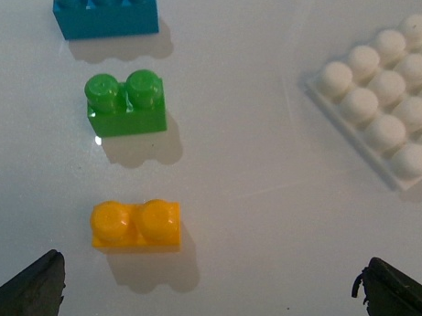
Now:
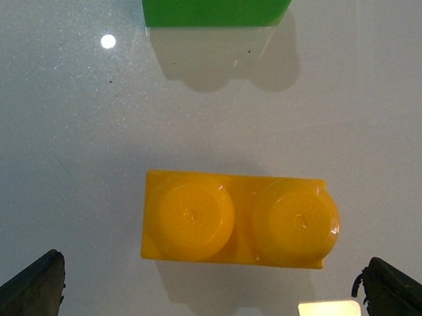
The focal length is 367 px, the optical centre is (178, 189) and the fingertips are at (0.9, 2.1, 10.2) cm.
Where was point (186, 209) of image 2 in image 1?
[106, 215]
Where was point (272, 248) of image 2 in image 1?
[145, 230]
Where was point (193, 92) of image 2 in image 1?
[125, 169]
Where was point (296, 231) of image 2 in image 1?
[153, 221]
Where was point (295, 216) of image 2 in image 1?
[152, 215]
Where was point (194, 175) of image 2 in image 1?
[111, 202]
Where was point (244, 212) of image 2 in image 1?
[138, 218]
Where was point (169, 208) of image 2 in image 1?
[99, 216]
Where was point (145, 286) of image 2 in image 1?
[103, 277]
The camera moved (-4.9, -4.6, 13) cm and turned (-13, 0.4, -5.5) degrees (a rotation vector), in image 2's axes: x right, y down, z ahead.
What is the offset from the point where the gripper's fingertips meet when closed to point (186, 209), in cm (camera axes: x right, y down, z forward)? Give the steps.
Same point in image 1: (106, 215)
Lens distortion: small
Corrected for the turn = (106, 215) rotated by (13, -0.4, 5.5) degrees = (104, 124)
Disparity in y = 124 - 209 = -85 px
Pixels from centre = 124 - 189 = -65 px
Depth = (focal length * move down - pixels from centre * move ahead) / disparity = (367 * (-4.6) - (-65) * 13) / (-85) = (-1688.2 - (-845)) / (-85) = -843.2 / (-85) = 9.9 cm
Right of the camera = (x - centre x) * depth / focal length = (186 - 178) * 9.9 / 367 = 0.2 cm
Down from the camera = (y - centre y) * depth / focal length = (209 - 189) * 9.9 / 367 = 0.5 cm
From the fingertips = (right, down, depth) - fingertips = (0.2, 0.5, 9.9) - (0.9, 2.1, 10.2) = (-0.7, -1.6, -0.3) cm
Between the fingers? maybe
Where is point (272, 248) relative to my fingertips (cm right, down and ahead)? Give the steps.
Same point in image 1: (145, 230)
Lens distortion: small
Corrected for the turn = (145, 230) rotated by (13, -0.4, 5.5) degrees = (143, 143)
Disparity in x = 143 - 272 = -129 px
Pixels from centre = 143 - 178 = -35 px
Depth = (focal length * move right - pixels from centre * move ahead) / disparity = (367 * (-4.9) - (-35) * 13) / (-129) = (-1798.3 - (-455)) / (-129) = -1343.3 / (-129) = 10.4 cm
Right of the camera = (x - centre x) * depth / focal length = (272 - 178) * 10.4 / 367 = 2.7 cm
Down from the camera = (y - centre y) * depth / focal length = (248 - 189) * 10.4 / 367 = 1.7 cm
From the fingertips = (right, down, depth) - fingertips = (2.7, 1.7, 10.4) - (0.9, 2.1, 10.2) = (1.8, -0.4, 0.2) cm
Between the fingers? yes
